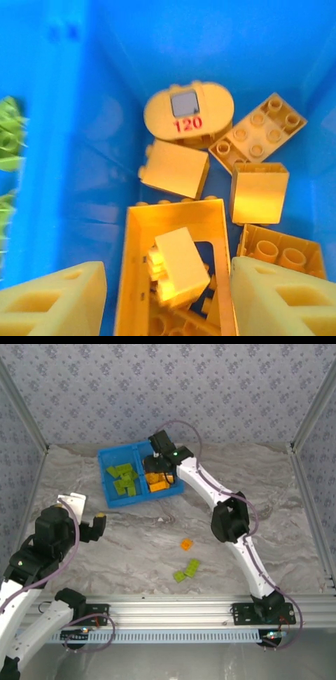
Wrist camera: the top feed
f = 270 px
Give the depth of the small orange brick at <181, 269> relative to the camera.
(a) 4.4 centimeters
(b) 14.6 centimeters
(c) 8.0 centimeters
b

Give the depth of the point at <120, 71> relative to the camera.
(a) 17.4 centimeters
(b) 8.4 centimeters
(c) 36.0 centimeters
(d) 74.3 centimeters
a

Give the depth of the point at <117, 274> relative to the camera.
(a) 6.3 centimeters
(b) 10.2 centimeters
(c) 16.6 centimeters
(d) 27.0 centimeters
c

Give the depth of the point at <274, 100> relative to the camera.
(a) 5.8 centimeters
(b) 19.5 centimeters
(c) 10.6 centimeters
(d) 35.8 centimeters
b

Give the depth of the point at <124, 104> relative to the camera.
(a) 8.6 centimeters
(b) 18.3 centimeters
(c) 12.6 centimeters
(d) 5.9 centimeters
b

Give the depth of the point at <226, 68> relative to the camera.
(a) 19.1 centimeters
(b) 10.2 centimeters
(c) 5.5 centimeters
a

